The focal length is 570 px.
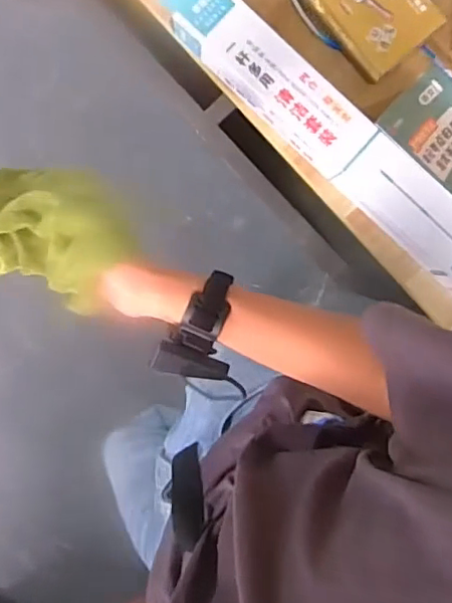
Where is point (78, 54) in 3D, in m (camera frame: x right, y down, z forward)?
(-0.404, -0.679, 1.528)

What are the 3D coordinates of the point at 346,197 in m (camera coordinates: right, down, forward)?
(0.184, -0.161, 0.866)

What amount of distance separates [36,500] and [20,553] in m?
0.147

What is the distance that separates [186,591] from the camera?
0.462 meters

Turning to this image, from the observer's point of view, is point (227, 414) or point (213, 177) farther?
point (213, 177)

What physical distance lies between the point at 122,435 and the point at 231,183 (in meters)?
0.777

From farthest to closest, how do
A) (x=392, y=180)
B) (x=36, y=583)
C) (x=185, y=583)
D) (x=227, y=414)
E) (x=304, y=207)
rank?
(x=36, y=583), (x=304, y=207), (x=392, y=180), (x=227, y=414), (x=185, y=583)

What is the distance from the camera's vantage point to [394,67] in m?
0.848

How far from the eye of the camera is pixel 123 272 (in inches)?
19.61

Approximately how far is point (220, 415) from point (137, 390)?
1.131m

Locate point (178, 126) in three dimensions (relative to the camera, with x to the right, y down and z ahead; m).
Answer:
(-0.128, -0.471, 1.502)

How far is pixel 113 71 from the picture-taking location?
151.0cm

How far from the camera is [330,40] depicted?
830 mm

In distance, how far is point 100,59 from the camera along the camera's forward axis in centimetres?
151.1

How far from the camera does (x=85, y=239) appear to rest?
0.514 meters

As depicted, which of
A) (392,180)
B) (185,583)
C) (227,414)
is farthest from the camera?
(392,180)

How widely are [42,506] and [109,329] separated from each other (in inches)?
21.91

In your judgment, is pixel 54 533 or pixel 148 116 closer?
pixel 148 116

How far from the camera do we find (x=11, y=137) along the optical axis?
5.192 ft

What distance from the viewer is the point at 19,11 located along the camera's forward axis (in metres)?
1.531

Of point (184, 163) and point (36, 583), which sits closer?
point (184, 163)

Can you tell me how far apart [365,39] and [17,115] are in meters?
1.127

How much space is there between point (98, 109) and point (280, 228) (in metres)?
0.597
